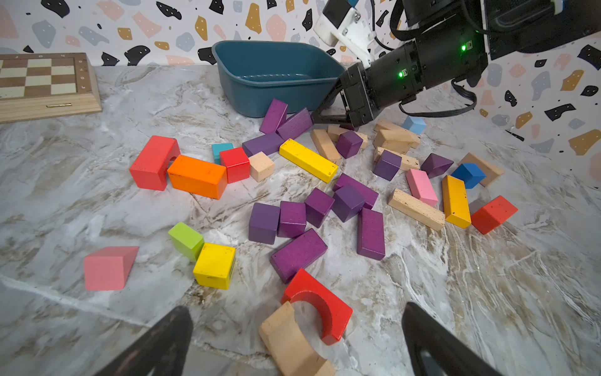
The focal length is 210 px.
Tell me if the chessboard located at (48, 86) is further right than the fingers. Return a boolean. false
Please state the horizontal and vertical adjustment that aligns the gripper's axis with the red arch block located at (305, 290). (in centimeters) Move 0.7 centimeters right and 6.5 centimeters down.
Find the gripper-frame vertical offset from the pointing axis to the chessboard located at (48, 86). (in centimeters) You'd move 8.1 centimeters up.
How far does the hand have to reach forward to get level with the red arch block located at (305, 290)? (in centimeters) 6.6 centimeters ahead.
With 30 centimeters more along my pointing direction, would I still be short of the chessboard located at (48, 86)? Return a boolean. false
